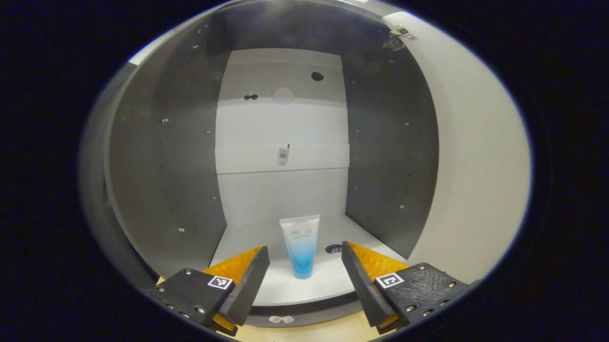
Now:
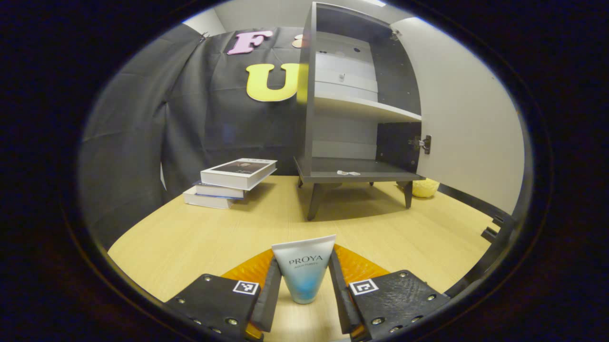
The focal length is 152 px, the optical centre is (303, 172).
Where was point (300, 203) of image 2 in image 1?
hidden
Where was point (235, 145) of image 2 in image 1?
hidden
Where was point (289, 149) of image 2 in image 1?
hidden
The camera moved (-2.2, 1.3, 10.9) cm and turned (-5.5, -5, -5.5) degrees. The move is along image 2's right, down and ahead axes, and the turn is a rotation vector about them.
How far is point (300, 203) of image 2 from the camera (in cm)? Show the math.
Same point in image 1: hidden, so can't triangulate
Depth ≈ 47.8 cm
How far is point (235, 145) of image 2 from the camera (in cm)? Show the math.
Same point in image 1: hidden, so can't triangulate
Depth ≈ 74.3 cm
